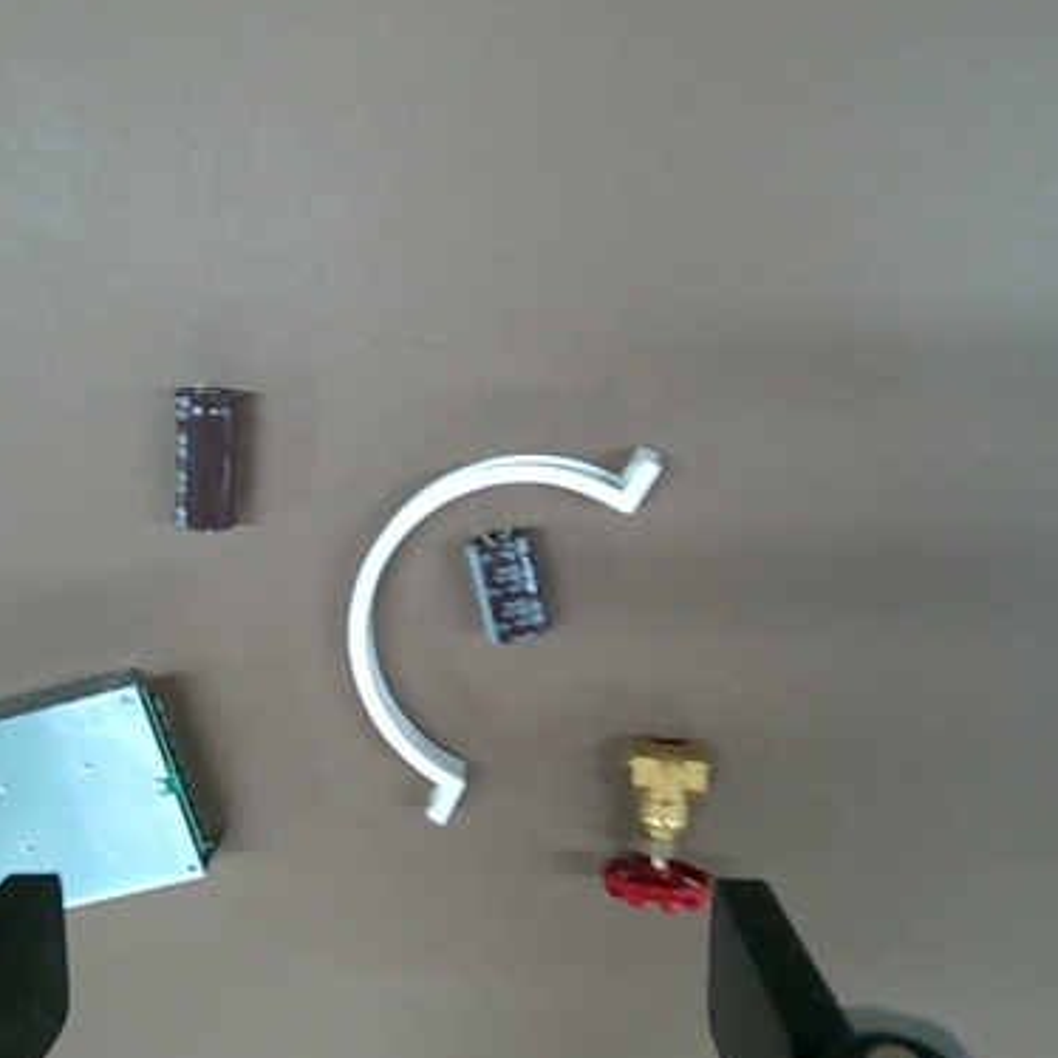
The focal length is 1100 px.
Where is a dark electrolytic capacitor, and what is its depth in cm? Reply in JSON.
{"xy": [205, 411], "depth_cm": 47.8}
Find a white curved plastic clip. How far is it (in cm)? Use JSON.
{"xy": [620, 490], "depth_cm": 47.7}
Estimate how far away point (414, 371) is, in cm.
49.4
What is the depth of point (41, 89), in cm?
47.3
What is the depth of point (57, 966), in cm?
15.3
